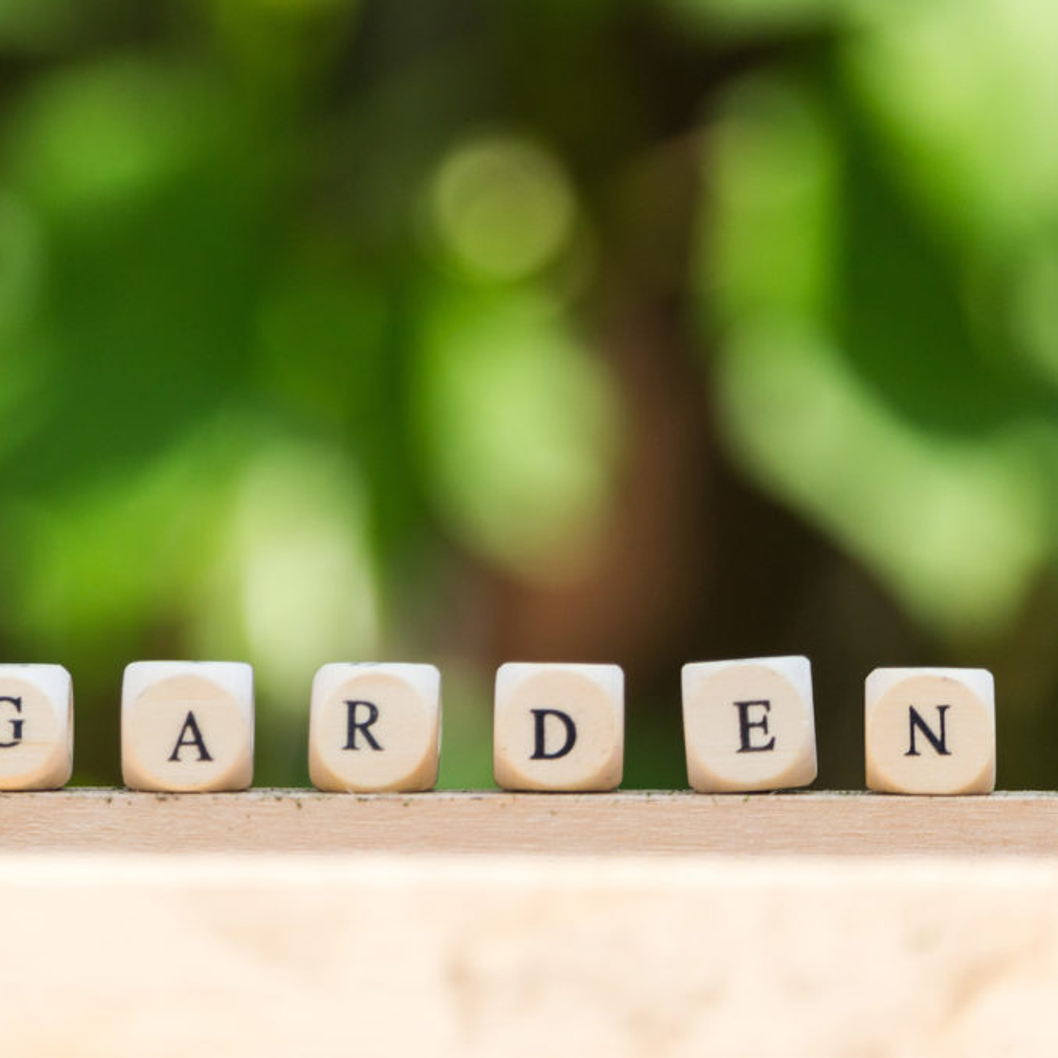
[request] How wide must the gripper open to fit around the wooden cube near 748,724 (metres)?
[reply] Roughly 0.01m.
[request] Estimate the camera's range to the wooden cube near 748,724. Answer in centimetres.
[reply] Roughly 18cm.
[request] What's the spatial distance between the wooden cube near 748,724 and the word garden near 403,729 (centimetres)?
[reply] Roughly 3cm.
